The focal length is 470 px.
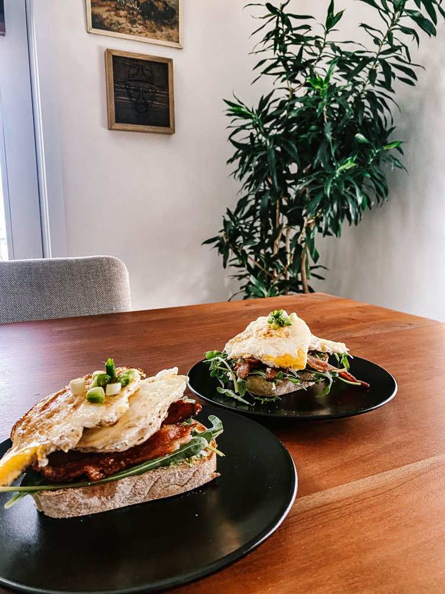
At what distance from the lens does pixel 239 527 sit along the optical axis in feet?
1.28

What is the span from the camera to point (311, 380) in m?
0.71

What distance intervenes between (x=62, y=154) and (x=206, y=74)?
108 centimetres

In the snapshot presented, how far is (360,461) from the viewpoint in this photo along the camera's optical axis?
558mm

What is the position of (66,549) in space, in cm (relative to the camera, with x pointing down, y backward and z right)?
(20, -37, -12)

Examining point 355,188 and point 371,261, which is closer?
point 355,188

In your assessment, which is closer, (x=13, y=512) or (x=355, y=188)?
(x=13, y=512)

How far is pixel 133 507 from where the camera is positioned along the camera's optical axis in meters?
0.43

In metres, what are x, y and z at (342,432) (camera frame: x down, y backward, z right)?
(0.18, -0.63, 0.16)

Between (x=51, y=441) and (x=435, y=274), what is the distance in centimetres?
251

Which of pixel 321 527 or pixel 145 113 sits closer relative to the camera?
pixel 321 527

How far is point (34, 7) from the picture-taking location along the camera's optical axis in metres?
2.50

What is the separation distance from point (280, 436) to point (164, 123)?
8.74 feet

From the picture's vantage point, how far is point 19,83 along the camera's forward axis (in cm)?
263

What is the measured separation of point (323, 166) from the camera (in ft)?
7.91

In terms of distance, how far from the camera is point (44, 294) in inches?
56.8

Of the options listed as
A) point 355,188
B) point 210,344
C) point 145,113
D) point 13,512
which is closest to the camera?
point 13,512

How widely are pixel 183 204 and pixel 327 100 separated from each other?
1.15 meters

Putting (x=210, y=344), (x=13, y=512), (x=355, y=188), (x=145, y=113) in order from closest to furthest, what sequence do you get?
(x=13, y=512), (x=210, y=344), (x=355, y=188), (x=145, y=113)

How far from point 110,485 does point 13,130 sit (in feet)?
8.91

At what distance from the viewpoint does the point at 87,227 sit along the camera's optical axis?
2855 mm

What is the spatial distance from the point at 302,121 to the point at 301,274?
2.85ft

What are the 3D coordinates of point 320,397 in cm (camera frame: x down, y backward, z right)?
(15, -69, 14)
